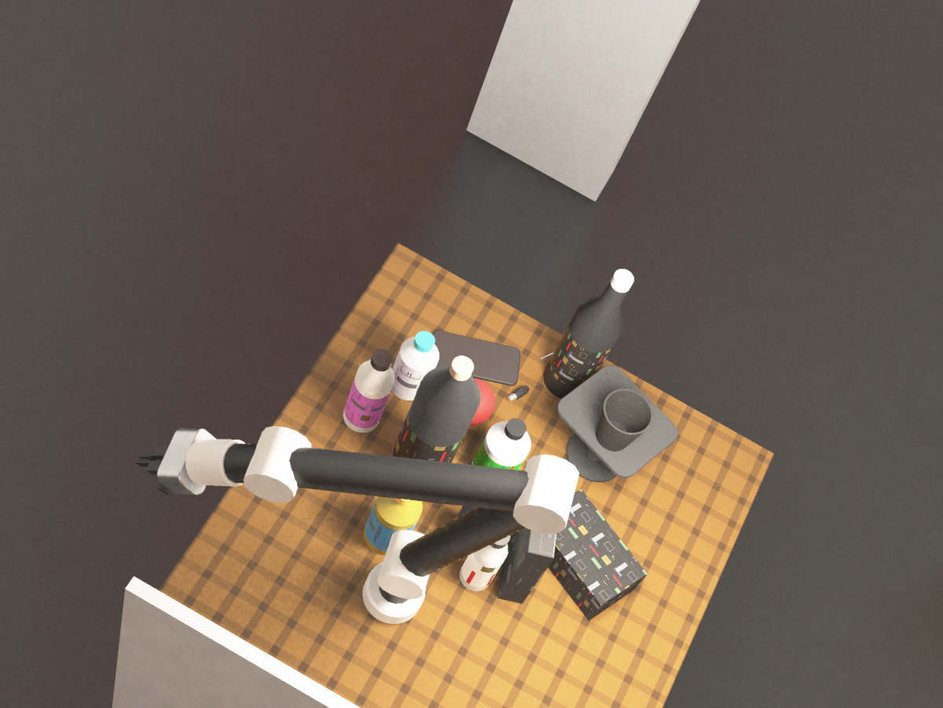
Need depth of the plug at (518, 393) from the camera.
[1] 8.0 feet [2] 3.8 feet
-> 1
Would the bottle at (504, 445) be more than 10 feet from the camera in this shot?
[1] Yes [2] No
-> 2
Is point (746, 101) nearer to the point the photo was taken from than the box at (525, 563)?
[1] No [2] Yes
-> 1
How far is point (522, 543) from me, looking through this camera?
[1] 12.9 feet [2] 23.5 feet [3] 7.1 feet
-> 3
